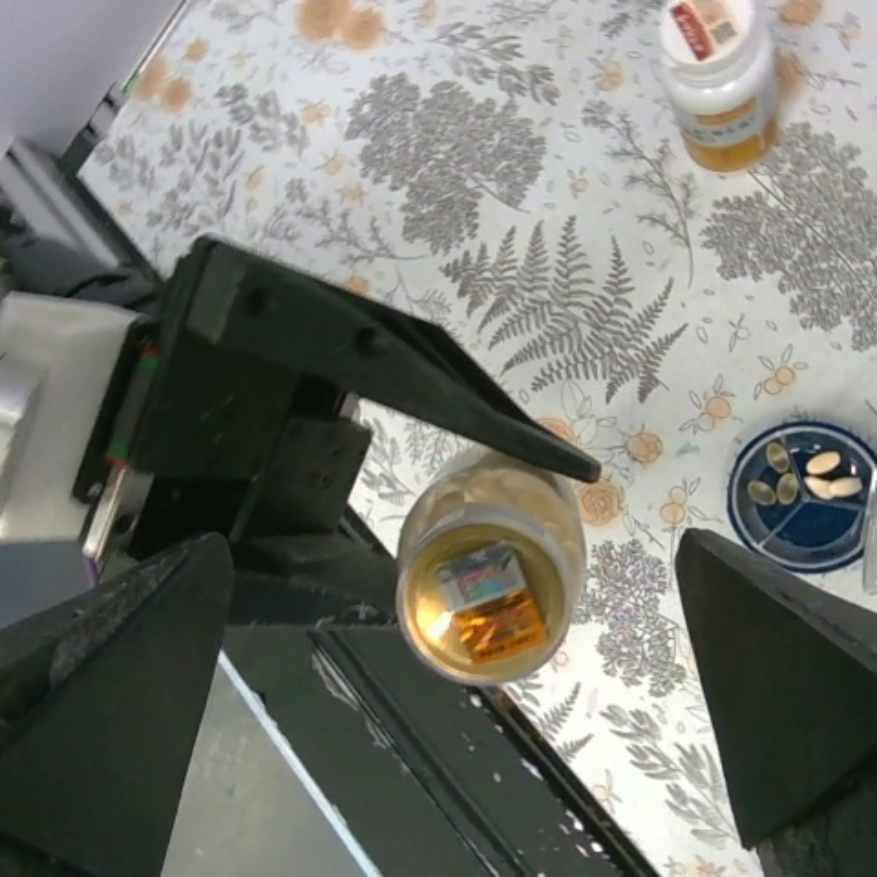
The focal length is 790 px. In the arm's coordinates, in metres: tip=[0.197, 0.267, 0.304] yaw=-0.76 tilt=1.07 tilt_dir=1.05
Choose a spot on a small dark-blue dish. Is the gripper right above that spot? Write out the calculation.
Small dark-blue dish: pixel (801, 530)
Going straight down, the gripper lands at: (510, 546)
Offset right in the image ≈ 0.054 m
Offset up in the image ≈ 0.011 m
Image right, in the arm's axes = (cos(yaw), sin(yaw)) = (cos(-0.76), sin(-0.76)) = (0.725, -0.689)
Image up, in the arm's axes = (-sin(yaw), cos(yaw)) = (0.689, 0.725)
Move = offset right · image right + offset up · image up = 0.054 · (0.725, -0.689) + 0.011 · (0.689, 0.725) = (0.047, -0.029) m
Goal = tip + move = (0.197, 0.267) + (0.047, -0.029) = (0.244, 0.238) m
Length of the move = √(0.047² + (-0.029)²) = 0.055 m
Lined up (within 0.02 m)? 0.055 ≥ 0.02, so no
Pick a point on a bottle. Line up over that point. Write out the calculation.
Bottle: pixel (715, 41)
Going straight down, the gripper lands at: (510, 546)
Offset right in the image ≈ 0.037 m
Offset up in the image ≈ 0.216 m
Image right, in the arm's axes = (cos(yaw), sin(yaw)) = (cos(-0.76), sin(-0.76)) = (0.725, -0.689)
Image up, in the arm's axes = (-sin(yaw), cos(yaw)) = (0.689, 0.725)
Move = offset right · image right + offset up · image up = 0.037 · (0.725, -0.689) + 0.216 · (0.689, 0.725) = (0.176, 0.131) m
Goal = tip + move = (0.197, 0.267) + (0.176, 0.131) = (0.373, 0.398) m
Length of the move = √(0.176² + 0.131²) = 0.219 m
Lined up before moving (within 0.02 m)? 0.219 ≥ 0.02, so no
